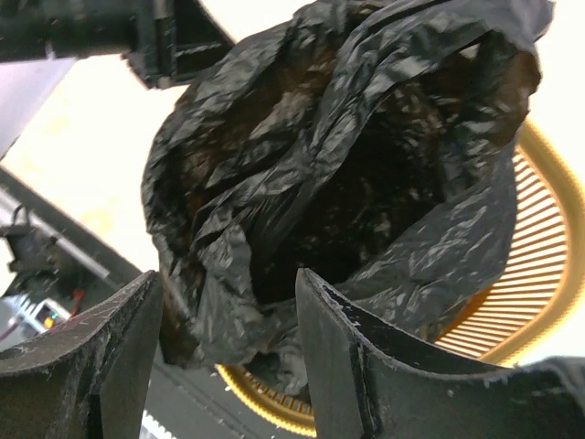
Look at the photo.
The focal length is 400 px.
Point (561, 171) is 29cm above the floor.
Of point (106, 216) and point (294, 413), point (106, 216) is lower.
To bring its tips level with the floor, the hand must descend 40cm.
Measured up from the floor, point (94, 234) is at 0cm.
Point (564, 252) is 28cm above the floor.
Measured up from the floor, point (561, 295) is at 28cm.
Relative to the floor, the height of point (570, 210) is 29cm.
